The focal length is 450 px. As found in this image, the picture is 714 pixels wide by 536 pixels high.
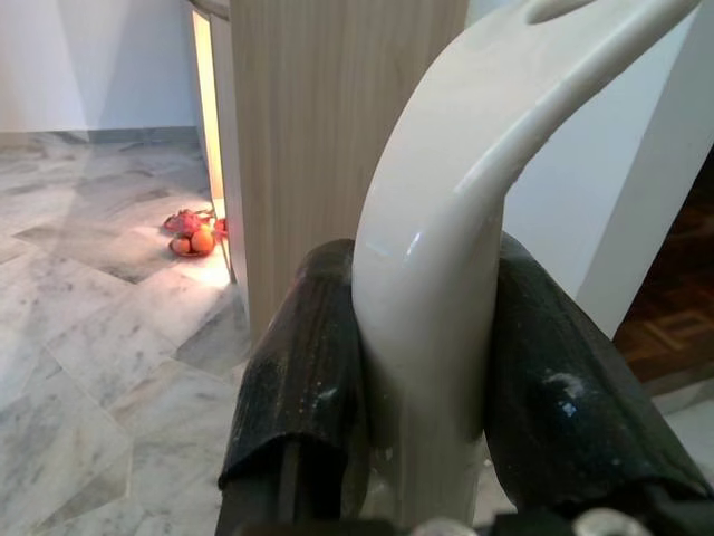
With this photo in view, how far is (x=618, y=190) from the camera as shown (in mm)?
626

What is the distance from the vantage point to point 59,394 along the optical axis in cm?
102.3

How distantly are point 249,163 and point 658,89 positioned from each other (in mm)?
660

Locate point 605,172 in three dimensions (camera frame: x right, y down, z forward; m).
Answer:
(0.354, -0.125, 0.643)

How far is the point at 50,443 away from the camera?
916 mm

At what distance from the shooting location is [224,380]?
1.09 m

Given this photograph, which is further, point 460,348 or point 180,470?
point 180,470

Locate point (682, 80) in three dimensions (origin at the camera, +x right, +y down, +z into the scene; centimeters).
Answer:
(38.8, -21.3, 54.0)

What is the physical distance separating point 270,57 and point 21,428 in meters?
0.91

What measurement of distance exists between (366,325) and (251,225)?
90.5 cm

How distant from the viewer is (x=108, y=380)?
1.07 m

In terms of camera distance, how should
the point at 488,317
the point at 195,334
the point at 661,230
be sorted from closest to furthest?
the point at 488,317 → the point at 661,230 → the point at 195,334

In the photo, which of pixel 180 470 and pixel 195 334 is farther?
pixel 195 334

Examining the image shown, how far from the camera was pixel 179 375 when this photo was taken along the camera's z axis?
1.09m

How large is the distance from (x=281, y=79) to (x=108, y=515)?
84.2cm

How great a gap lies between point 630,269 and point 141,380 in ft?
3.45

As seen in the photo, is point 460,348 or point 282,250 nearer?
point 460,348

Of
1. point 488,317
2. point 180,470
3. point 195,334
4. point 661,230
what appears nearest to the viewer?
point 488,317

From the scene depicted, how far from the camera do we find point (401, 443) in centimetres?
6.9

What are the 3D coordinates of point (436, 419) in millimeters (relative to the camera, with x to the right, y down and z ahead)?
(12, 24, 67)

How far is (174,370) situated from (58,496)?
1.106ft

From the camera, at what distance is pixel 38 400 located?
1.01 metres

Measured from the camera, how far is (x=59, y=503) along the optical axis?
82.2cm
